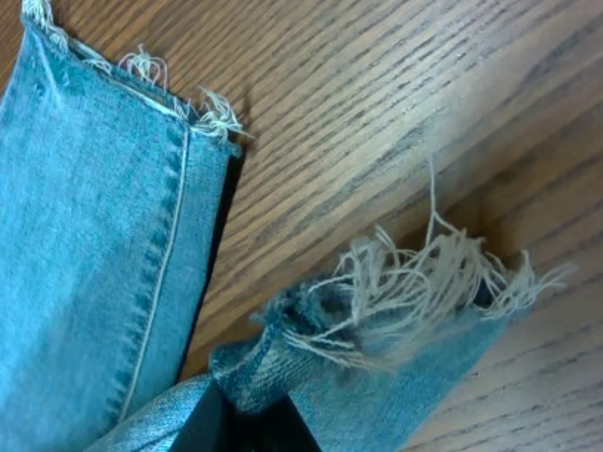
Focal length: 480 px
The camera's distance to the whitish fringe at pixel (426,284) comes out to 157 mm.
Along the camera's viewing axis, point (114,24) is 190 mm out.
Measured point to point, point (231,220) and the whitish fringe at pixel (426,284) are 78 mm apart.
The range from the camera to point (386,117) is 164 mm.
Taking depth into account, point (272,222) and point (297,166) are 24 mm apart.
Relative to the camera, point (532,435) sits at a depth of 169 mm.
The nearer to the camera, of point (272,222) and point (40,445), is point (272,222).
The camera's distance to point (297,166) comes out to 177 mm.
